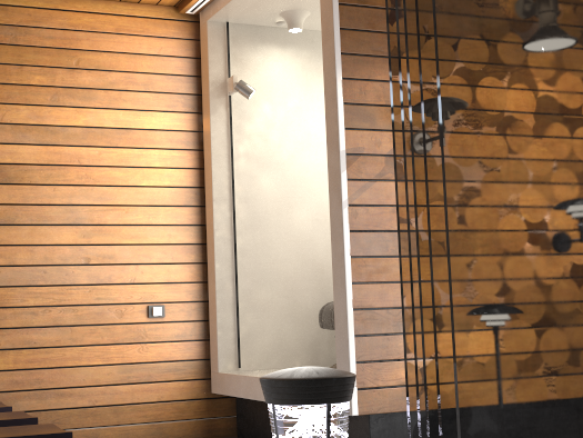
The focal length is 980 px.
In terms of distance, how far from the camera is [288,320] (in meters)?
6.93

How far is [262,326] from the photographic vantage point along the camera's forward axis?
684cm

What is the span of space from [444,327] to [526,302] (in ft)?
0.71

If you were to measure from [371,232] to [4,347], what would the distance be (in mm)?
2629

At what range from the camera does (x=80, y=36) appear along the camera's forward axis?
6.68m

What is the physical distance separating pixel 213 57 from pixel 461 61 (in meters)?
4.58

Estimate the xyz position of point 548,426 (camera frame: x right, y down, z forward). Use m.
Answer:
(0.64, 0.51, 2.48)

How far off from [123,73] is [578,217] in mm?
4723

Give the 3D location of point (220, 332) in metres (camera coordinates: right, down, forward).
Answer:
(-0.49, 0.78, 6.71)

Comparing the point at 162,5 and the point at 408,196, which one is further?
the point at 162,5

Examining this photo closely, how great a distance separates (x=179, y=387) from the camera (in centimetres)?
673

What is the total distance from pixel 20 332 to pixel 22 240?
0.60 m

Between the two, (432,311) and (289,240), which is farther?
(289,240)

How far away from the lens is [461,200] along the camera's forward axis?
2.44 m

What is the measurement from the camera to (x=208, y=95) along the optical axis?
687 centimetres

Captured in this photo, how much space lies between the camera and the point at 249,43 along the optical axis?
23.1 ft

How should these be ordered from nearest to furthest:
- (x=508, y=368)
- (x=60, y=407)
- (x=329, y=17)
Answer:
(x=508, y=368)
(x=329, y=17)
(x=60, y=407)

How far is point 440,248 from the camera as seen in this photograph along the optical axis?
2.49 metres

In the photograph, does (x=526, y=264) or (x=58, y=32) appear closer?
(x=526, y=264)

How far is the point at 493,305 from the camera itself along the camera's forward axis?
8.03 ft

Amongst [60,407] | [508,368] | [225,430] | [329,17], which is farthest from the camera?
[225,430]

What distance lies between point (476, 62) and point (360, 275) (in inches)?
105

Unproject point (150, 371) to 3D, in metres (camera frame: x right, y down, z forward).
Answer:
(-0.96, 1.04, 6.65)
